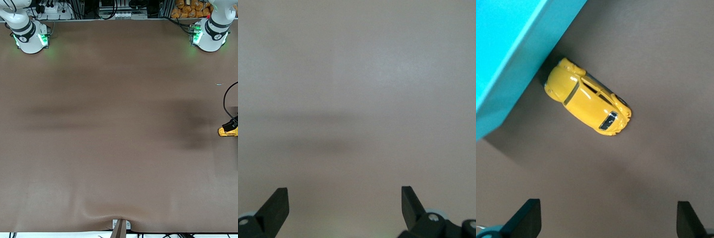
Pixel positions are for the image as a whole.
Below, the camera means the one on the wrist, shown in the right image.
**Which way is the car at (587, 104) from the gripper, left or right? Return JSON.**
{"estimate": "left"}

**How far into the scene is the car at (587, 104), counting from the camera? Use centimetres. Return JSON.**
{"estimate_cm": 25.7}

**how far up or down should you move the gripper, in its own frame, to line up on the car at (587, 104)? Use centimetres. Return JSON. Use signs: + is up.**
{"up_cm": 7.8}

